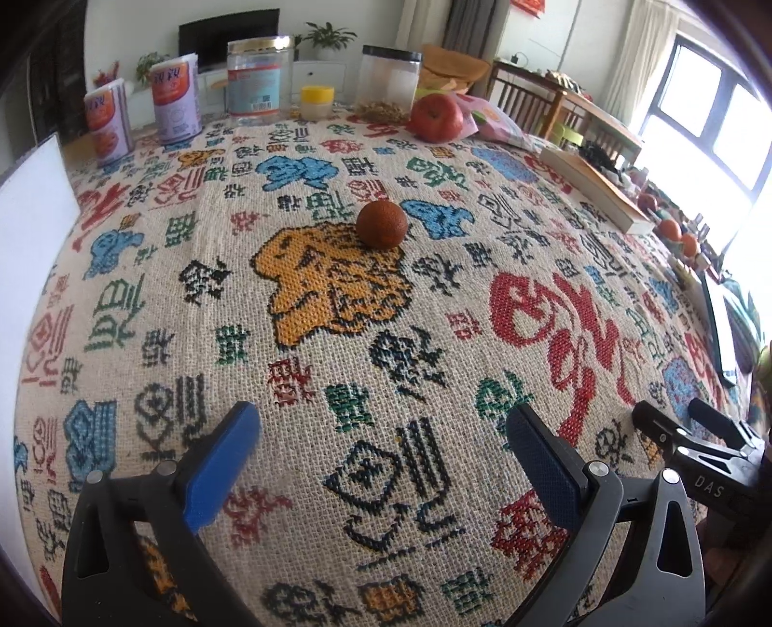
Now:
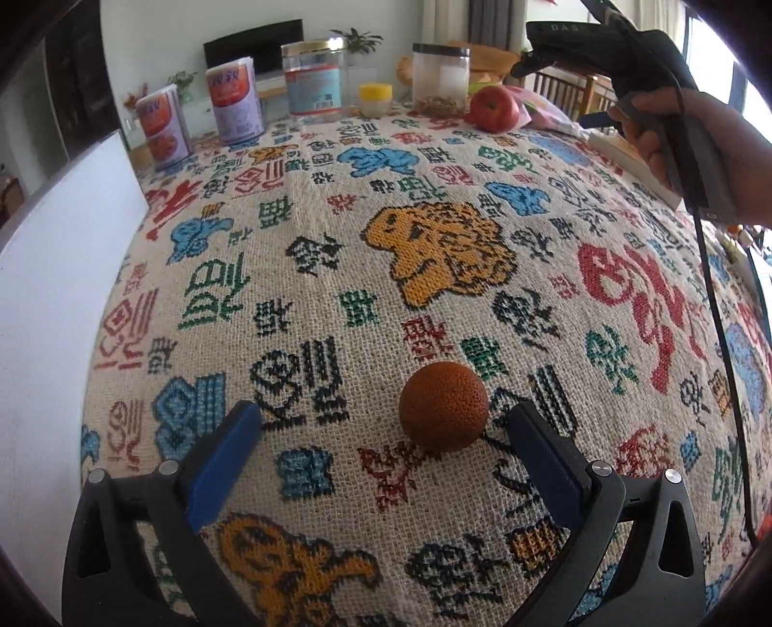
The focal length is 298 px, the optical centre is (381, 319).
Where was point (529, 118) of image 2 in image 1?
[475, 129]
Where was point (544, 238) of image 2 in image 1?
[453, 266]
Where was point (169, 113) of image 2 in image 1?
[112, 109]
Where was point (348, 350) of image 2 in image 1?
[215, 390]
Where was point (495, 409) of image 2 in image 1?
[353, 462]
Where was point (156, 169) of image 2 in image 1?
[98, 165]
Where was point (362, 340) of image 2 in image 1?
[229, 379]
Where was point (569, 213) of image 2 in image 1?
[492, 236]
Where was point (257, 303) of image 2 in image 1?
[147, 331]
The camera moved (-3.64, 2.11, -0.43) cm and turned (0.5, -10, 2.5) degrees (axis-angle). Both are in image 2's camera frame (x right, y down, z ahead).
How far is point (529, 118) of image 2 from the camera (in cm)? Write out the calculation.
Same point in image 1: (475, 129)
Lens distortion: too large to triangulate
Depth by eye ≈ 32.3 cm
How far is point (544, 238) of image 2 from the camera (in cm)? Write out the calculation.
Same point in image 1: (453, 266)
Lens distortion: too large to triangulate
Depth by eye ≈ 17.8 cm
